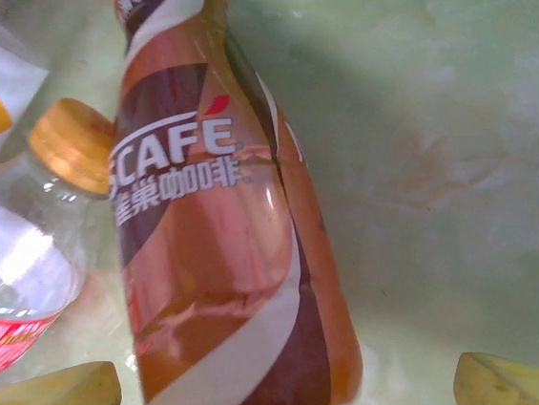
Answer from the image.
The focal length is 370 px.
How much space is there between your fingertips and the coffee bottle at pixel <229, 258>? About 4 centimetres.
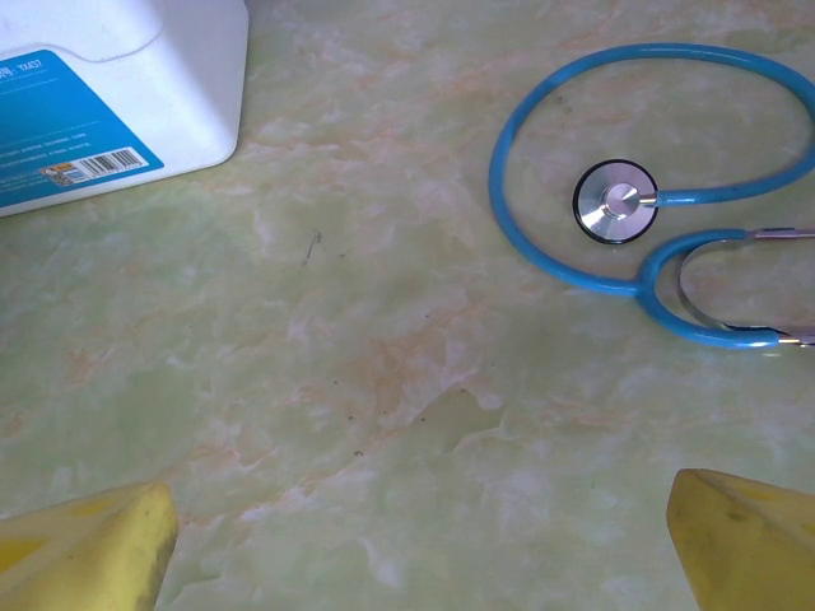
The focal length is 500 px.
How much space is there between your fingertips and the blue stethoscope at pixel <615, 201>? About 22 centimetres.
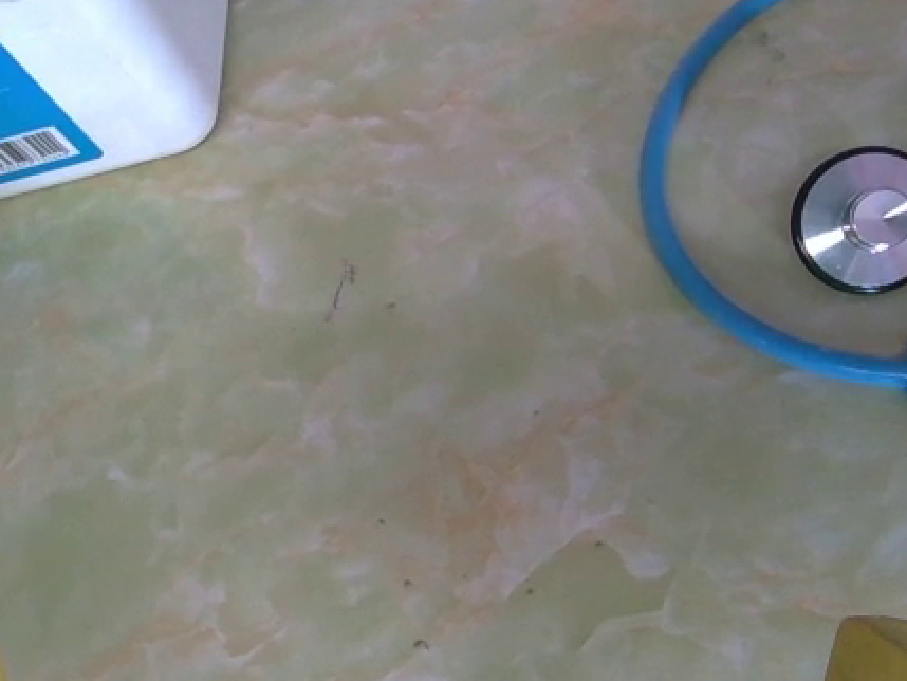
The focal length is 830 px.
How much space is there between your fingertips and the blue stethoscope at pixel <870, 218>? About 22 centimetres.
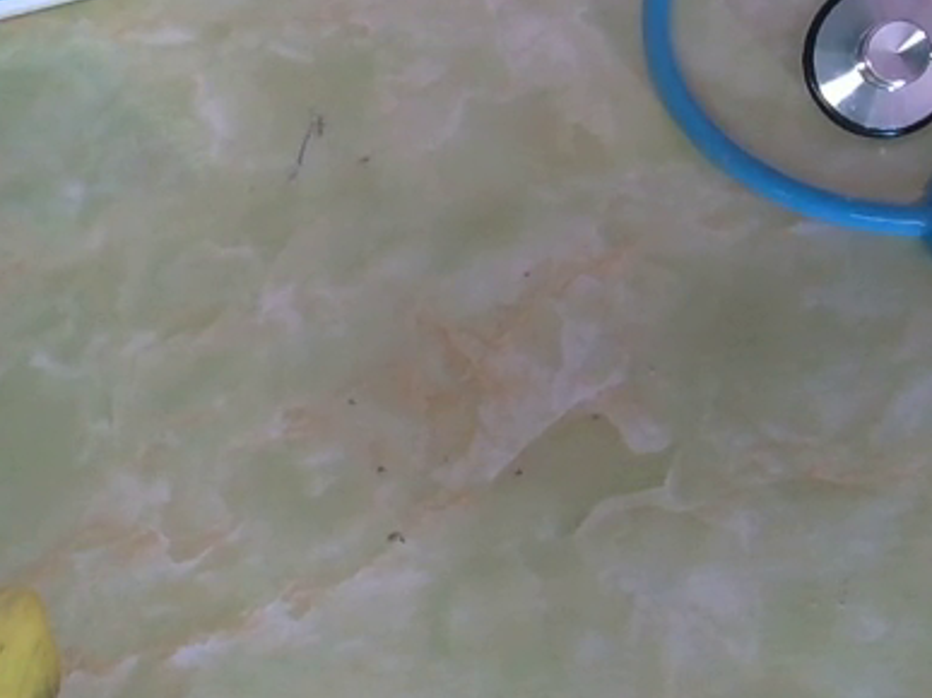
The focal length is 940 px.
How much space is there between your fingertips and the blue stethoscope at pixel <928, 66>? About 23 centimetres.
